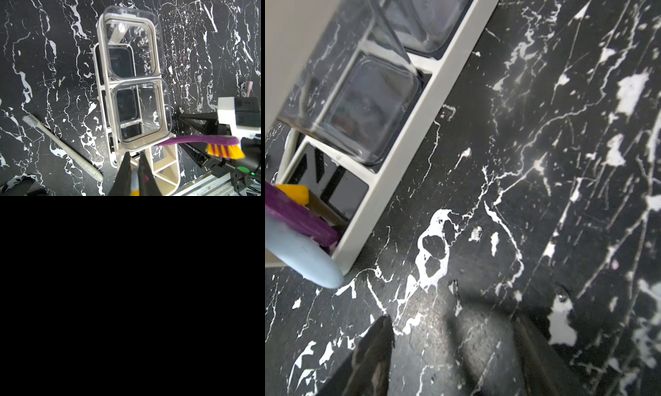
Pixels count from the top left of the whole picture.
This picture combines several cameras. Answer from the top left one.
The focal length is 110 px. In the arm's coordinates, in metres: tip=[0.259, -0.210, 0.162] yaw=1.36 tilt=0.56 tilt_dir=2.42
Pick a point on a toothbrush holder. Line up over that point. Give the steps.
Toothbrush holder: at (171, 169)
Where the gripper would land: (135, 157)
Offset right in the picture ≈ 0.065 m
Offset up in the picture ≈ -0.045 m
Picture right, in the arm's axes = (cos(yaw), sin(yaw)) = (cos(1.36), sin(1.36)) = (0.209, 0.978)
Picture up, in the arm's axes = (-sin(yaw), cos(yaw)) = (-0.978, 0.209)
Move = offset right * picture right + offset up * picture up = 0.065 * (0.209, 0.978) + (-0.045) * (-0.978, 0.209) = (0.058, 0.054) m
Goal = tip + move = (0.259, -0.210) + (0.058, 0.054) = (0.317, -0.156) m
Distance to move = sqrt(0.058^2 + 0.054^2) = 0.079 m
Lined up before moving (within 0.02 m)? 0.079 >= 0.02, so no
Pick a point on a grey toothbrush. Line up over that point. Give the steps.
Grey toothbrush: at (63, 147)
Where the gripper would land: (135, 157)
Offset right in the picture ≈ -0.098 m
Offset up in the picture ≈ -0.039 m (as if seen from straight overhead; perspective puts the point's pixel above the landing spot)
Picture right, in the arm's axes = (cos(yaw), sin(yaw)) = (cos(1.36), sin(1.36)) = (0.209, 0.978)
Picture up, in the arm's axes = (-sin(yaw), cos(yaw)) = (-0.978, 0.209)
Move = offset right * picture right + offset up * picture up = -0.098 * (0.209, 0.978) + (-0.039) * (-0.978, 0.209) = (0.018, -0.104) m
Goal = tip + move = (0.259, -0.210) + (0.018, -0.104) = (0.277, -0.314) m
Distance to move = sqrt(0.018^2 + (-0.104)^2) = 0.106 m
Lined up before moving (within 0.02 m)? 0.106 >= 0.02, so no
